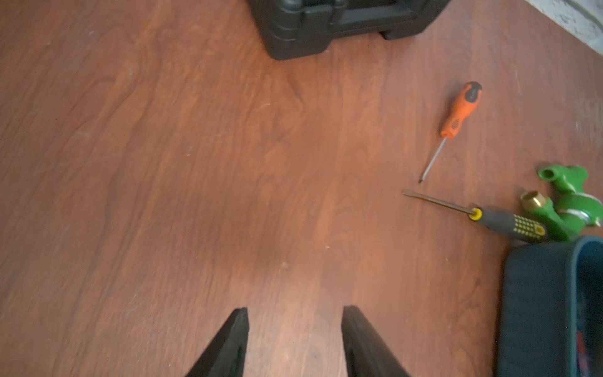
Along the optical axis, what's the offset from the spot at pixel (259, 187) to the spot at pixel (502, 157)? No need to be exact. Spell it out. ten centimetres
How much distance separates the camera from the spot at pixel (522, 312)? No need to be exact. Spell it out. twenty-four centimetres
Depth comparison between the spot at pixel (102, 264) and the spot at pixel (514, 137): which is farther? the spot at pixel (514, 137)
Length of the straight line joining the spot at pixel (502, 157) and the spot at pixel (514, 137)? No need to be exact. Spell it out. five centimetres
